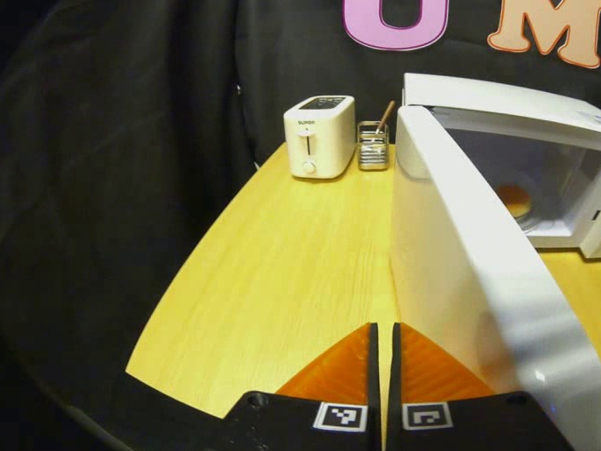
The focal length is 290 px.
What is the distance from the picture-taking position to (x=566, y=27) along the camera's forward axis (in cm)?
27.5

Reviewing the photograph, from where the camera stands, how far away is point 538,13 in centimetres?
29.4

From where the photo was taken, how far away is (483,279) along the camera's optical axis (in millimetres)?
94

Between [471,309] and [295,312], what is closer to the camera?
[471,309]

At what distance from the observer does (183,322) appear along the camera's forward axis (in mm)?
352

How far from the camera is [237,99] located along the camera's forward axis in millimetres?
790

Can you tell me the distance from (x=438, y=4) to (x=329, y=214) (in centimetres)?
63.2

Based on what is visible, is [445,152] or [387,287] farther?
[387,287]

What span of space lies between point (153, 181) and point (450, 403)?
61.4 centimetres

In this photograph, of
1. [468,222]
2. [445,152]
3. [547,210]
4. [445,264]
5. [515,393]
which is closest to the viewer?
[515,393]

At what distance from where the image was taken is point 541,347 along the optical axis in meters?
0.063

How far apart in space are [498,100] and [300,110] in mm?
402

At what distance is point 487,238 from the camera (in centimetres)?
10.7

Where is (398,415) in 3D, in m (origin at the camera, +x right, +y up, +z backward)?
(0.023, -0.067, -0.065)

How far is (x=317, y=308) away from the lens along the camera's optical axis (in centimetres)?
34.9

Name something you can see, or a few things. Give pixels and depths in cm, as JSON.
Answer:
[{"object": "small utensil holder", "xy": [373, 146], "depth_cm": 61.2}, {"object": "white toaster", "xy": [319, 134], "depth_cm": 53.9}, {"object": "round bun", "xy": [514, 196], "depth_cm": 35.2}]

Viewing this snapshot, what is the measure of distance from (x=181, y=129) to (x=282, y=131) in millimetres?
333

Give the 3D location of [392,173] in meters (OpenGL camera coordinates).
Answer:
(0.205, 0.133, -0.600)
